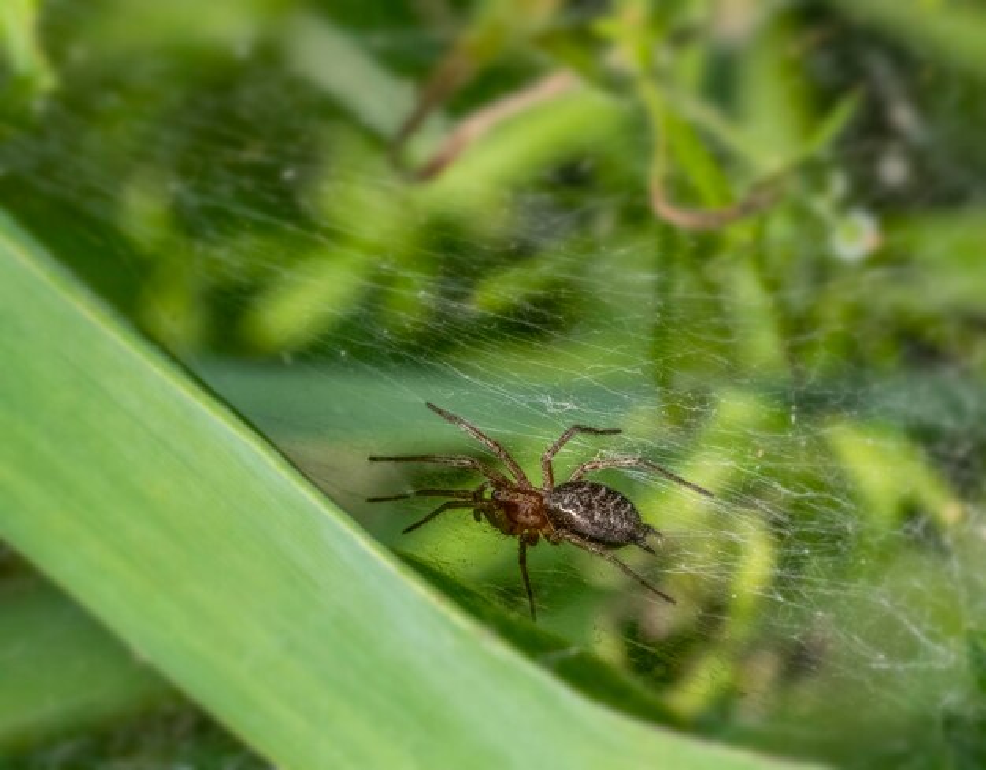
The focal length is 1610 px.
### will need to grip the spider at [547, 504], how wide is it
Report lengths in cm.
1.3 cm

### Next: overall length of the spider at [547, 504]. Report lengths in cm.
2.3 cm

